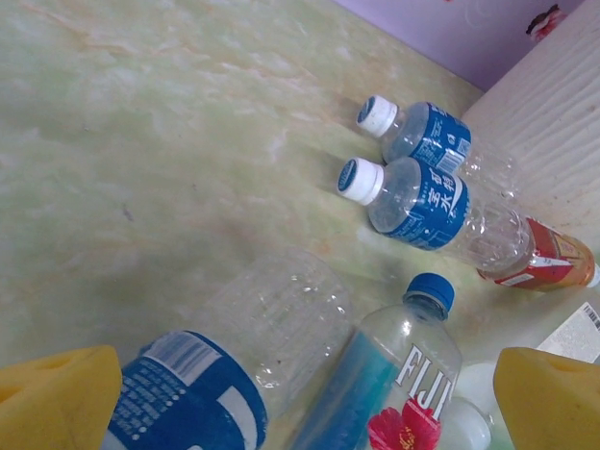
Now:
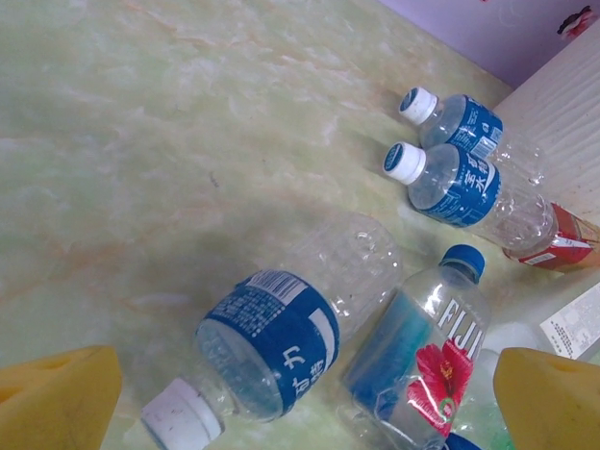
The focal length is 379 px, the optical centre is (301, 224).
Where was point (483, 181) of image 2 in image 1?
[449, 199]
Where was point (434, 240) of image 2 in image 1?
[398, 266]
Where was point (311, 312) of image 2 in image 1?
[220, 394]
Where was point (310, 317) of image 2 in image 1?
[219, 401]
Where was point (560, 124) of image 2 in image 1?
[532, 130]
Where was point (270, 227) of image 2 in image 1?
[199, 266]
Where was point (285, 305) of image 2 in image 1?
[185, 386]
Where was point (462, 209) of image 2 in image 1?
[427, 231]
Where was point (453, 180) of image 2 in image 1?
[415, 199]
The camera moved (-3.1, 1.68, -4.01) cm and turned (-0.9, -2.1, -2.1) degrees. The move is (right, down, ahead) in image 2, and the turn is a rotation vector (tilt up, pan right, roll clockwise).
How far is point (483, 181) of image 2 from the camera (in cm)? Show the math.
In image 1: (449, 199)
Lens distortion: small
Corrected for the turn = (449, 199) rotated by (0.9, 2.1, 2.1) degrees = (466, 198)
Shift in x = 466 − 483 = -17 px
Pixels from centre = 466 − 301 = 165 px
Depth = (focal length × move right − pixels from centre × move ahead) ÷ shift = (379 × (-3.1) − 165 × (-4.01)) ÷ (-17) = (-1174.9 − (-661.65)) ÷ (-17) = -513.25 ÷ (-17) = 30.2 cm
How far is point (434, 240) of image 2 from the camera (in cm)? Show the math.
In image 1: (398, 266)
Lens distortion: small
Corrected for the turn = (398, 266) rotated by (0.9, 2.1, 2.1) degrees = (411, 264)
Shift in y = 264 − 240 = 24 px
Pixels from centre = 264 − 224 = 40 px
Depth = (focal length × move down − pixels from centre × move ahead) ÷ shift = (379 × 1.68 − 40 × (-4.01)) ÷ 24 = (636.72 − (-160.4)) ÷ 24 = 797.12 ÷ 24 = 33.2 cm
